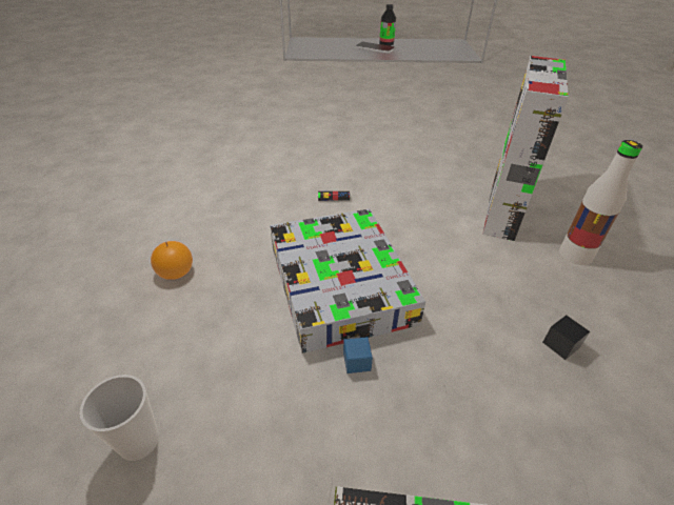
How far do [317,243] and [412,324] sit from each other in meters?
0.212

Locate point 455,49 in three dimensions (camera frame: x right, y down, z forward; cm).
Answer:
(48.6, -83.2, 176.1)

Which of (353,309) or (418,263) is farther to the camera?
(418,263)

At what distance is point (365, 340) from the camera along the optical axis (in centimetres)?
62.2

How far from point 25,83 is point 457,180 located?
1455 millimetres

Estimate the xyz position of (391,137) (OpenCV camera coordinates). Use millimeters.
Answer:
(150, -318, 1184)

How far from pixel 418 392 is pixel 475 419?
0.080 meters

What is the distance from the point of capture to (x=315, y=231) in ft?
2.537

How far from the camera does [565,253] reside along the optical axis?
811 millimetres

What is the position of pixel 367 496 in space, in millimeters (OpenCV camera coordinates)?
(15, 125, 220)

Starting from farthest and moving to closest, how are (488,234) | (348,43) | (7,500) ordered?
(348,43) → (488,234) → (7,500)

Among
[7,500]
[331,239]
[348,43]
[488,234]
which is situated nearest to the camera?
[7,500]

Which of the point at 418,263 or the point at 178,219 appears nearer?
the point at 418,263

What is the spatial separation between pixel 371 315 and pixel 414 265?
0.651 ft

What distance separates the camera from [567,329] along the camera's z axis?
2.088ft

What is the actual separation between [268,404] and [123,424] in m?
0.184

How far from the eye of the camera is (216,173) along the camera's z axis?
1031 mm

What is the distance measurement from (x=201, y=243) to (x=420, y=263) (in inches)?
16.62

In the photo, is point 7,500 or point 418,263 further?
point 418,263

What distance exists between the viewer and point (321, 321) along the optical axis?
61.9 centimetres

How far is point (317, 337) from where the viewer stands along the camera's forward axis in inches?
24.82

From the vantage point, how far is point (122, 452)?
1.654ft

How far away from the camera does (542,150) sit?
0.723 meters
